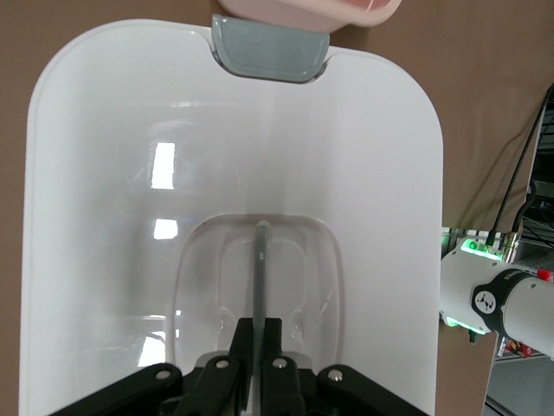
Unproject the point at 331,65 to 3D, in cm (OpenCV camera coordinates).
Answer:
(2.7, -7.7, 17.6)

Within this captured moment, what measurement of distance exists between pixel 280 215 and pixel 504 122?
0.664m

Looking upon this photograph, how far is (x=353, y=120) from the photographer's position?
0.183 meters

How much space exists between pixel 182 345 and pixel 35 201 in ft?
0.334

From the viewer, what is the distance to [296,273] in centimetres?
19.7

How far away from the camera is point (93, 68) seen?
0.485 ft

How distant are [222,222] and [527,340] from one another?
22.39 inches

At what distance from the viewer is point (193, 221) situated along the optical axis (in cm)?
18.2

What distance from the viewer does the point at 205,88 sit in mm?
166

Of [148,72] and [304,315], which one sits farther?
[304,315]

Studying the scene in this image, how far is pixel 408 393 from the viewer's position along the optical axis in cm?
18.9

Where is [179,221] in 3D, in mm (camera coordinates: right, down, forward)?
(-54, 5, 180)

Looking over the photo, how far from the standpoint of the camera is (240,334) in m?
0.141

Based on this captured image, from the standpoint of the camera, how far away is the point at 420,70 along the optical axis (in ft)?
1.818

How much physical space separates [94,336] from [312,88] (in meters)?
0.168

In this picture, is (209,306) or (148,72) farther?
(209,306)

